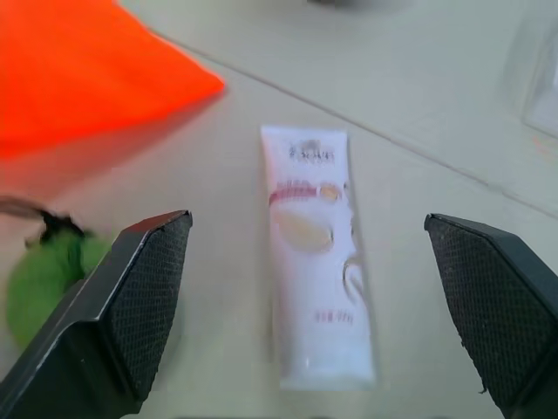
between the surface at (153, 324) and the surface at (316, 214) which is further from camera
the surface at (316, 214)
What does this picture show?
A white squeeze tube lies on a pale surface between two black gripper fingers, with a bright orange item and a green object with a dark stem or cord to the left.
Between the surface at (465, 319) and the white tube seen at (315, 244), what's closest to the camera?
the surface at (465, 319)
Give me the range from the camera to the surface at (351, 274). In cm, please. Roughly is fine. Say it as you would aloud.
seventeen centimetres
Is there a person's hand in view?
No, there isn't.
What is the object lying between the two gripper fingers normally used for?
Holding and squeezing out a cream or paste.
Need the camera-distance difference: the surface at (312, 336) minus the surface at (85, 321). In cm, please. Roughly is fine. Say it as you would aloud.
ten centimetres
